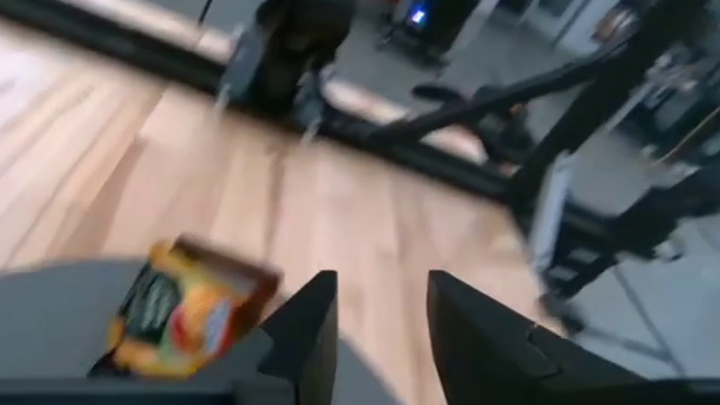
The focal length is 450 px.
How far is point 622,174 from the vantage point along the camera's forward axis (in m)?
4.050

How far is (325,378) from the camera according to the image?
8.4 centimetres

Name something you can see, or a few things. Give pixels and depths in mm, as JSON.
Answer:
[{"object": "orange-yellow sachet", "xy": [181, 313], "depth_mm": 243}]

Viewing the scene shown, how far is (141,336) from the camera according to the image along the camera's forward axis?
0.728 feet

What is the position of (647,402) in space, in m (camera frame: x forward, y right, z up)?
(0.039, 0.025, -0.018)

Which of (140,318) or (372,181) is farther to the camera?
(372,181)

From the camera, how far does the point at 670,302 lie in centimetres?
262.8

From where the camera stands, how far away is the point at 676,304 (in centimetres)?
262.5

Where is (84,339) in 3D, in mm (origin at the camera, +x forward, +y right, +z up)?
(258, -165, -82)

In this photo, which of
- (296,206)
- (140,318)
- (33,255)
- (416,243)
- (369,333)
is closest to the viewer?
(140,318)

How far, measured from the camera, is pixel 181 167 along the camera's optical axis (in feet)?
1.343

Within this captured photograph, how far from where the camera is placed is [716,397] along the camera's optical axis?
0.035m

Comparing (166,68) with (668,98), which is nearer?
(166,68)

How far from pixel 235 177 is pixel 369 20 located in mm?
4058

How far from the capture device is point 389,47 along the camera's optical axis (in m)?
3.837

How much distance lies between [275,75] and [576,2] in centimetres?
520.9

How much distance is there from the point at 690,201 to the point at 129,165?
73.6 cm

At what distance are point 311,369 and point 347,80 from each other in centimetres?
299.9
